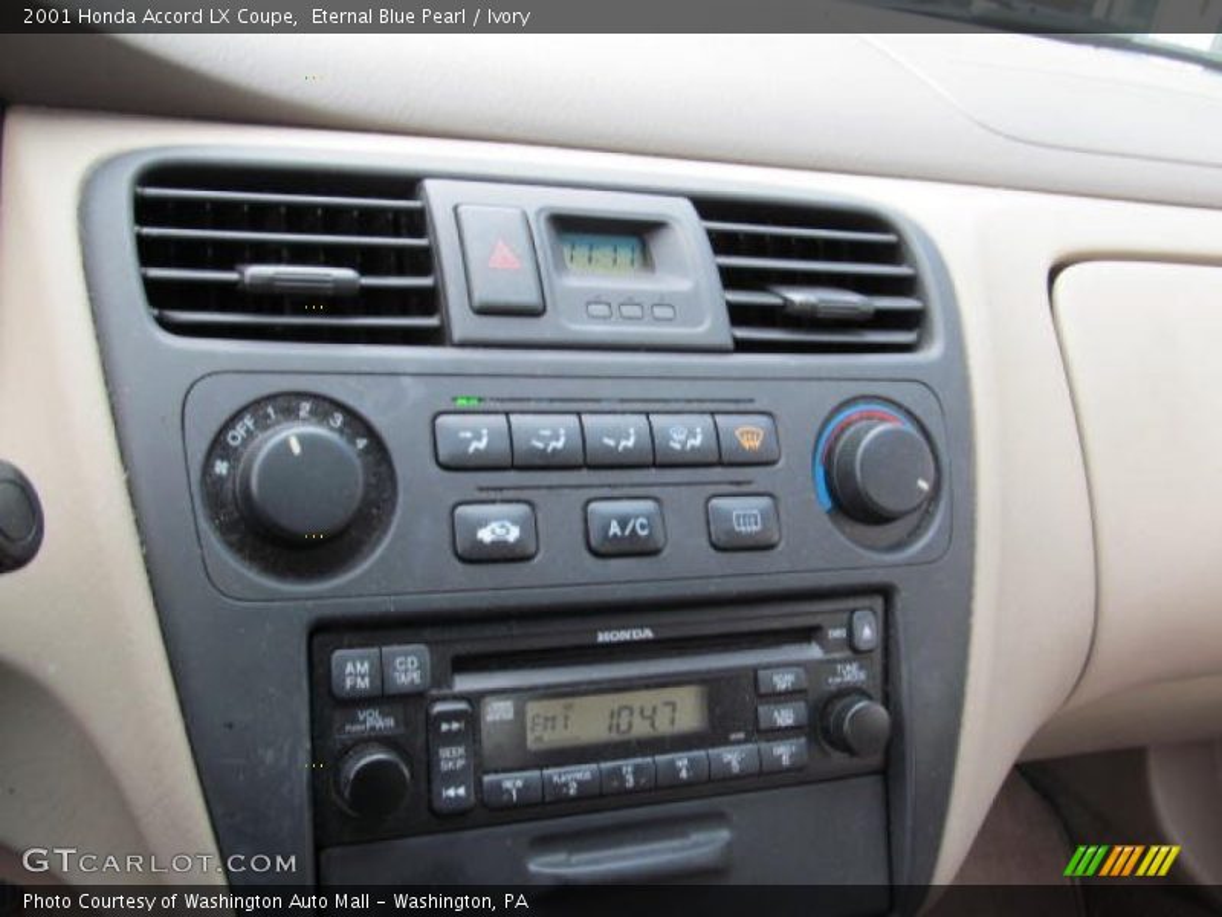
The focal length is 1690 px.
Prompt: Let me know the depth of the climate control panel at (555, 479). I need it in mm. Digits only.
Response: 538

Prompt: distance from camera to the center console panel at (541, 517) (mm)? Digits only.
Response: 536

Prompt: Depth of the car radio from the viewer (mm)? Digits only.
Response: 549

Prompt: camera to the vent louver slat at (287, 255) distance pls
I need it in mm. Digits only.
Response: 535

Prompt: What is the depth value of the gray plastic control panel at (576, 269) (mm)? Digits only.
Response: 569

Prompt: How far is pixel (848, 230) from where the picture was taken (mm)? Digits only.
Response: 617

